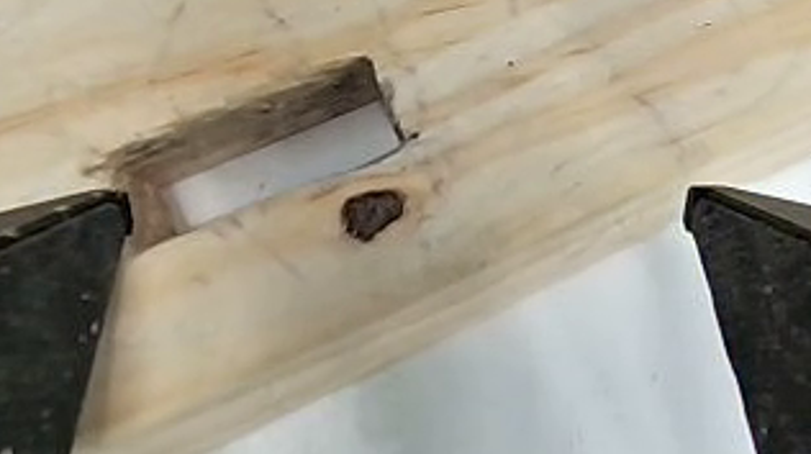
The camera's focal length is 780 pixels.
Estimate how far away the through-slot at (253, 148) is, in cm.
11.0
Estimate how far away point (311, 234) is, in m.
0.106
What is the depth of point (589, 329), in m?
0.116
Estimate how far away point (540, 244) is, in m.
0.109
